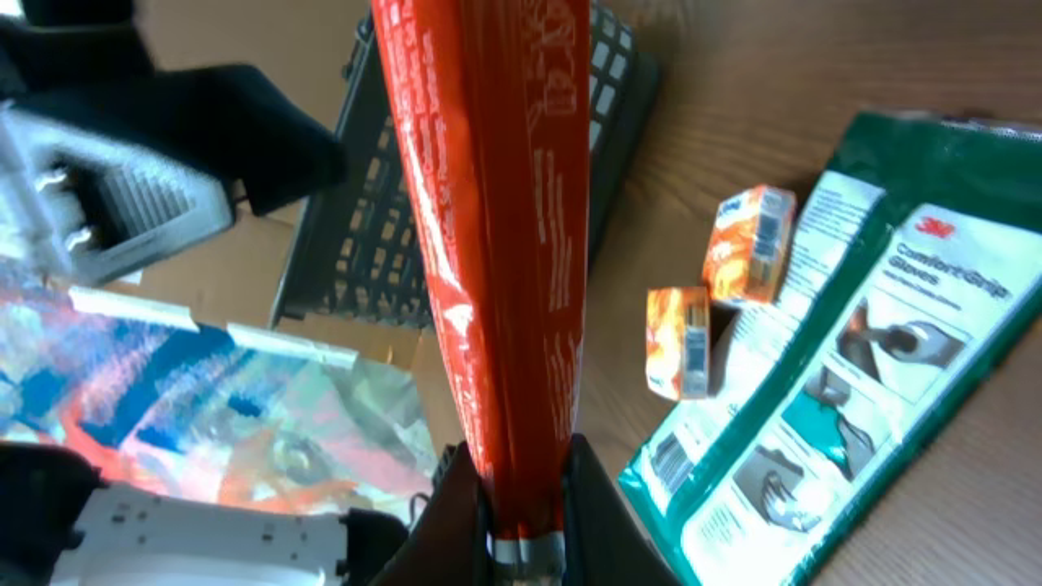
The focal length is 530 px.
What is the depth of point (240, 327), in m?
0.931
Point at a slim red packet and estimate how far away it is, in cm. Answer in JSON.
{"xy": [485, 59], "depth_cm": 5.9}
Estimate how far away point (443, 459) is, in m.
0.713
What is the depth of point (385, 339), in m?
1.029
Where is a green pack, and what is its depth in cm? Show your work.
Location: (855, 360)
Edges: (777, 302), (950, 415)
Apparent span = sqrt((950 - 777)^2 + (415 - 302)^2) = 207 px
True span: about 10.2 cm
Depth = focal length * true span / apparent span = 530 * 10.2 / 207 = 26.1 cm
